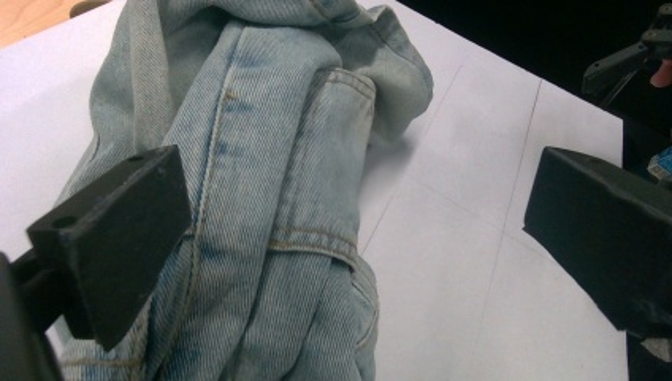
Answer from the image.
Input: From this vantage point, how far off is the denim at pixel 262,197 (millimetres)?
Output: 121mm.
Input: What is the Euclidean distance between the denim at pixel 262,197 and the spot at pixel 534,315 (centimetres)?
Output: 22.6cm.
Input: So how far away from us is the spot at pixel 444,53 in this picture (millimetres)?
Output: 394mm.
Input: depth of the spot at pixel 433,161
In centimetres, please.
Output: 29.9cm.
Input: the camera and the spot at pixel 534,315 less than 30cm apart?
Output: Yes.
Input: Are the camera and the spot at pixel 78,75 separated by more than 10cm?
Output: Yes.
